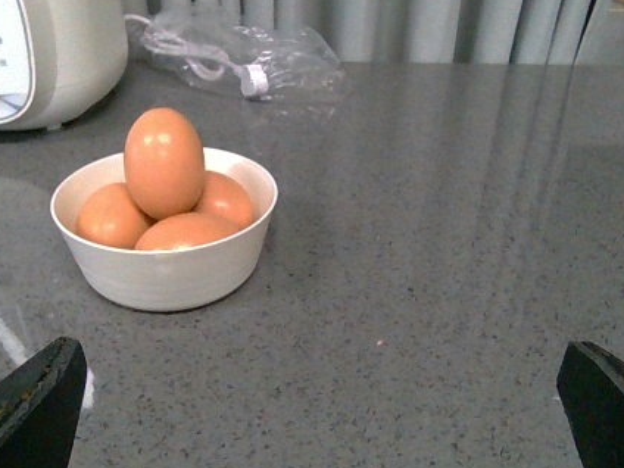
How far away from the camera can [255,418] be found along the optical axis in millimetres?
242

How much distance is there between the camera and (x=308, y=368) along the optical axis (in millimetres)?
269

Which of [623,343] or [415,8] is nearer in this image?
[623,343]

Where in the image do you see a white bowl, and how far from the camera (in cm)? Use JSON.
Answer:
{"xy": [167, 268], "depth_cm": 26.6}

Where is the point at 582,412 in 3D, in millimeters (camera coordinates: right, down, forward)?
(43, 29, 98)

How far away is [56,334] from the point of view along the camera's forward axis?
0.277m

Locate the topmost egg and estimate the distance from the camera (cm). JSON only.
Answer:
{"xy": [164, 161], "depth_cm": 28.8}

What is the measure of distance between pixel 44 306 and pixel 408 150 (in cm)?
31.2

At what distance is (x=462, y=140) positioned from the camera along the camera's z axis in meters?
0.514

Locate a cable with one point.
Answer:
(255, 81)

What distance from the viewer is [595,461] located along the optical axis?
3.71 inches

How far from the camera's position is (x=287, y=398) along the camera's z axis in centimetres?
25.3

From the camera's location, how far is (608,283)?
34.0cm

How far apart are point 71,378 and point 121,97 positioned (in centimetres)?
53.6

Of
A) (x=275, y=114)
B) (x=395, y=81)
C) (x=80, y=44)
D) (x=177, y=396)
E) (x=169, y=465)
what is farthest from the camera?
(x=395, y=81)

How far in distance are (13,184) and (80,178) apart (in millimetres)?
120

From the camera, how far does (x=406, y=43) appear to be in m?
0.742

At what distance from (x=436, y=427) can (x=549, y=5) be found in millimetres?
620

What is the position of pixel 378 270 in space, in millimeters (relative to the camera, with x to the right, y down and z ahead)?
(38, 21, 340)

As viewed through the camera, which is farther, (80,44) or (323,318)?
(80,44)
